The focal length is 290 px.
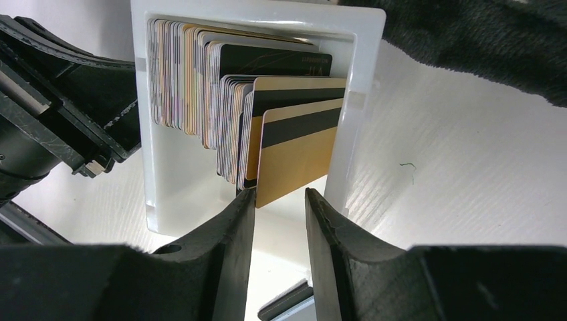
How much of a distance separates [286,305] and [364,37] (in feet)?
0.82

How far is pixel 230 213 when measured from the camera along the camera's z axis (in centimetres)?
10.7

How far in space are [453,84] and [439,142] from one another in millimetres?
37

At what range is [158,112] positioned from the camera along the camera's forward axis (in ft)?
0.51

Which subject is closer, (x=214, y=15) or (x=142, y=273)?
(x=142, y=273)

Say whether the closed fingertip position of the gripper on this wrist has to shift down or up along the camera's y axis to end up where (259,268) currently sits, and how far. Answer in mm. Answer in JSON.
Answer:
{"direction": "down", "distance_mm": 86}

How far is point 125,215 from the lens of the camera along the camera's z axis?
31.5 cm

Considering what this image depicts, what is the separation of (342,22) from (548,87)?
89 mm

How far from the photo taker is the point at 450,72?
17.4cm

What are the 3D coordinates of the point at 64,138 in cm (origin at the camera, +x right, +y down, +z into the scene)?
(-13.0, -1.4, 17.1)

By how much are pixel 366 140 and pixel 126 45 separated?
21.0 cm

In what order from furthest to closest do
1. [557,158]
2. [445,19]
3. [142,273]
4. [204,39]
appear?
[557,158] → [204,39] → [445,19] → [142,273]

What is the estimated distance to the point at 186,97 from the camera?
0.482 ft

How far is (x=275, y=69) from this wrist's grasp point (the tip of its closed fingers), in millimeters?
66

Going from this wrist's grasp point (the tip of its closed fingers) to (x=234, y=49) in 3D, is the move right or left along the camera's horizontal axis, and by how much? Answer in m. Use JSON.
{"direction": "left", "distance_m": 0.021}

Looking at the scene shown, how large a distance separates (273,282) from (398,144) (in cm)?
17.6

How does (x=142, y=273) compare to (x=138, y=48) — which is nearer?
(x=142, y=273)

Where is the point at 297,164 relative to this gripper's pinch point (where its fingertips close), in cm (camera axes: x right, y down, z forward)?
(1.0, -1.5, 0.6)

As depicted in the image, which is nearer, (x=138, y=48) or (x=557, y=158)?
(x=138, y=48)

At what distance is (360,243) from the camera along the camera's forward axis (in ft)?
0.26

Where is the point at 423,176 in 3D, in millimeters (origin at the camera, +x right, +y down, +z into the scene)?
(98, 11, 200)

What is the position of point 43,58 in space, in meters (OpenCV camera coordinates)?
(-0.139, -0.060, 0.167)

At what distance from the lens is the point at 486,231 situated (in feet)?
0.65

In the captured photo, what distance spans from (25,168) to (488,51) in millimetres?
260

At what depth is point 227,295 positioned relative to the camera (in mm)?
77

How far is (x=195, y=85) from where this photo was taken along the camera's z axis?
14.3cm

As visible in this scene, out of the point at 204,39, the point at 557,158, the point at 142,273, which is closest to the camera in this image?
the point at 142,273
